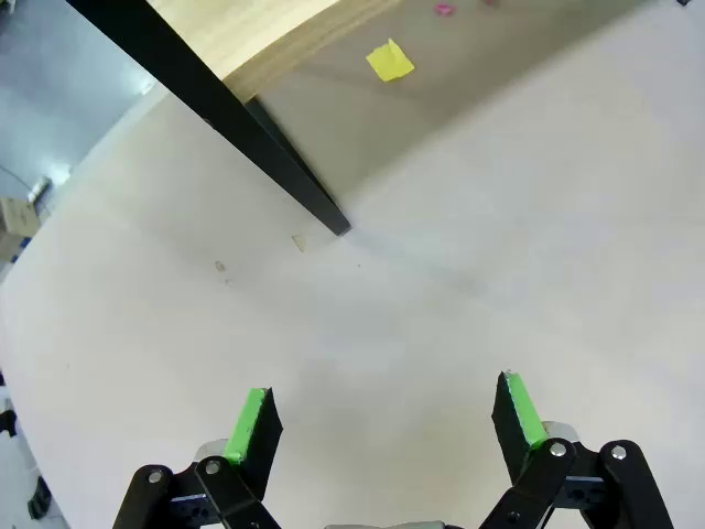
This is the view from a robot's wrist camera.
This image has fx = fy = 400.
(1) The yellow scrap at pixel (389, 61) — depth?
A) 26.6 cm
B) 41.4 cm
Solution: A) 26.6 cm
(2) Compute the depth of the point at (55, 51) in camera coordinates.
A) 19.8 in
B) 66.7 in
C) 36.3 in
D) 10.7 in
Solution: C) 36.3 in
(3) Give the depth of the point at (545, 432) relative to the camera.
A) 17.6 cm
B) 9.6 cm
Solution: B) 9.6 cm
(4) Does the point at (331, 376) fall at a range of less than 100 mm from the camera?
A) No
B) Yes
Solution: A) No
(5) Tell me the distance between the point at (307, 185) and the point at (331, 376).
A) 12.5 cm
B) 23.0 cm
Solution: A) 12.5 cm
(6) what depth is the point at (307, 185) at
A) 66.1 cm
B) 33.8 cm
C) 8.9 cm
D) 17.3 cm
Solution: D) 17.3 cm
